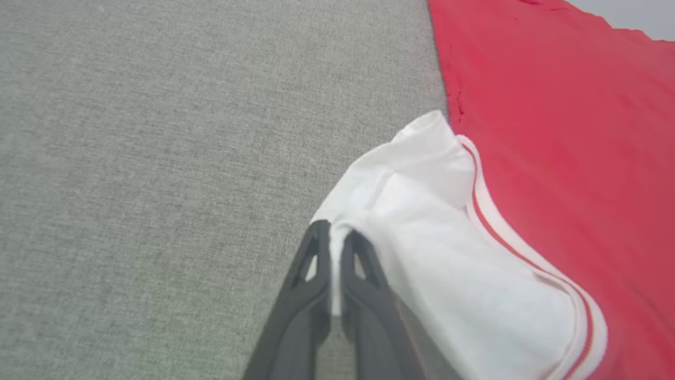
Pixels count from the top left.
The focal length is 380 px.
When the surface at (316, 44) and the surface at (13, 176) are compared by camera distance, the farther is the surface at (316, 44).
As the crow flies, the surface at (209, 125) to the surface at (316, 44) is 98 mm.
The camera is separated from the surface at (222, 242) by 157 mm.
